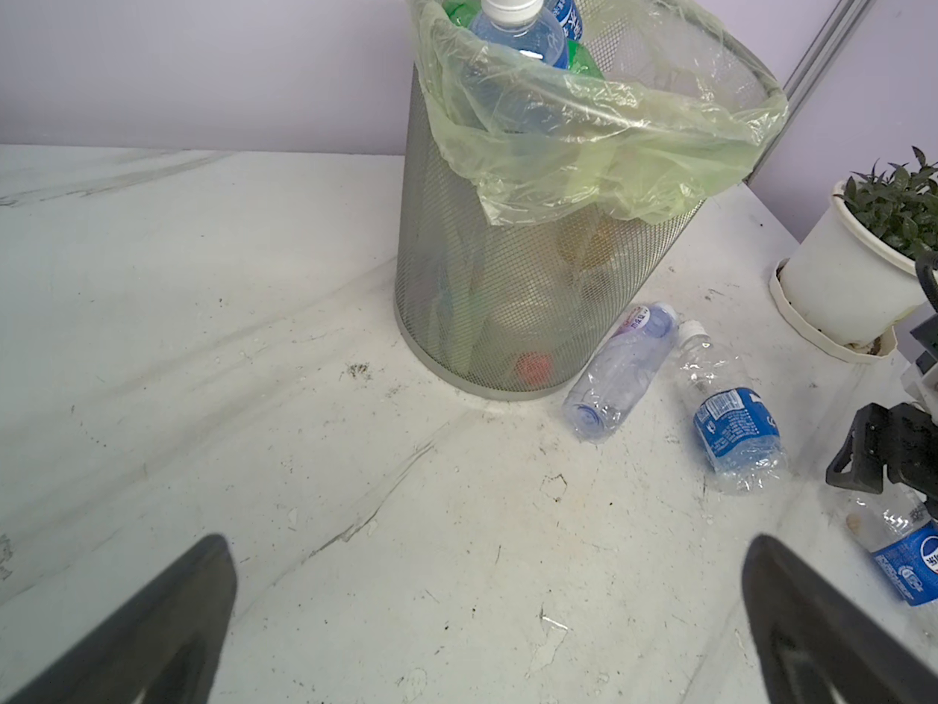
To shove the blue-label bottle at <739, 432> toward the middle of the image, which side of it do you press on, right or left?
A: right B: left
A: right
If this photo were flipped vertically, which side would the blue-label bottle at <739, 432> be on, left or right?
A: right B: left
A: right
